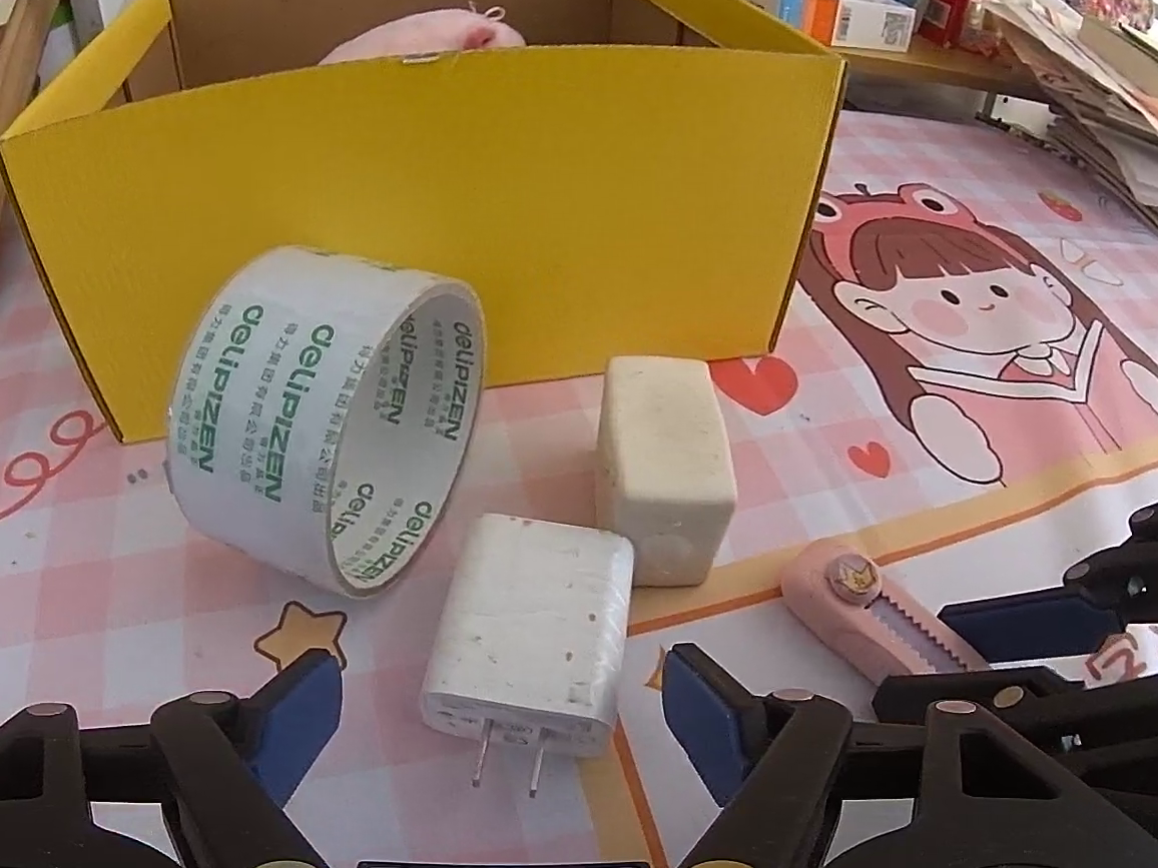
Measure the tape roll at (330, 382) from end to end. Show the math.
Physical size: about 7.2 cm
Endpoints: (272, 564), (369, 262)
Size in pixels = sqrt((369 - 272)^2 + (564 - 262)^2) = 317 px
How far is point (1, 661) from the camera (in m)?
0.181
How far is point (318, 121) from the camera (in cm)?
16.8
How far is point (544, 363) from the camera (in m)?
0.249
